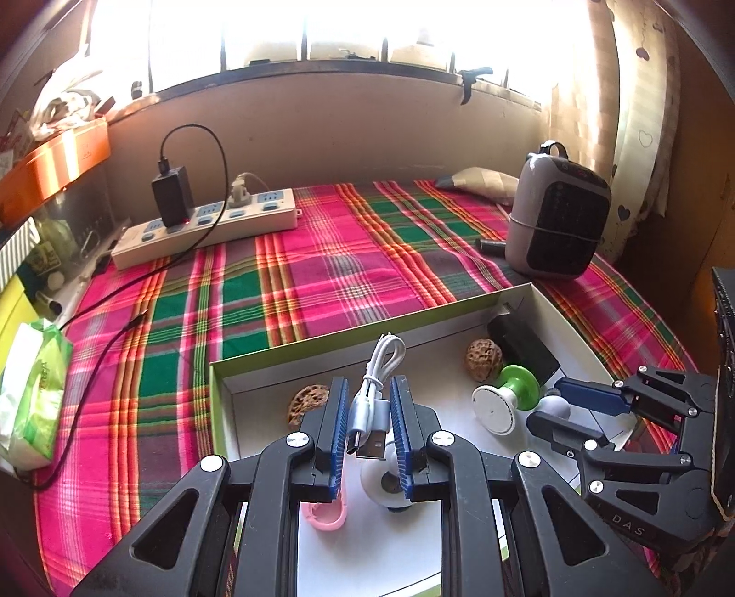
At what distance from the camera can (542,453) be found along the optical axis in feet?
0.46

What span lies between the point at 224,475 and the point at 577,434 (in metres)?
0.16

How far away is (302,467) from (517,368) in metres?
0.14

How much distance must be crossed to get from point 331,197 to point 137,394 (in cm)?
34.8

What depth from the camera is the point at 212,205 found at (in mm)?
316

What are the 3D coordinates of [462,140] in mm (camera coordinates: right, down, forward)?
(194, -352, 479)

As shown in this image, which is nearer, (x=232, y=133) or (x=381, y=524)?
(x=381, y=524)

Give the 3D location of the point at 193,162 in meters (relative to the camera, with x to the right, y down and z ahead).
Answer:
(-0.300, -0.258, 0.369)

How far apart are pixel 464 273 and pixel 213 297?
0.784 ft

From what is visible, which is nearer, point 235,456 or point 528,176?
point 235,456

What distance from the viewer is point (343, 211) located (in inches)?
14.02

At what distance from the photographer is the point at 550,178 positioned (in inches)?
7.70

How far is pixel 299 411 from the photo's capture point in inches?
5.31

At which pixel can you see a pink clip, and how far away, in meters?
[326,516], 0.106 meters

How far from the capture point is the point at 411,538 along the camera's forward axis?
110mm

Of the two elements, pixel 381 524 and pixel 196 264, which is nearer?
pixel 381 524

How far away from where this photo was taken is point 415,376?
18.2 centimetres

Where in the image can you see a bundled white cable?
[374, 399]

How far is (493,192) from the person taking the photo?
40.3 cm
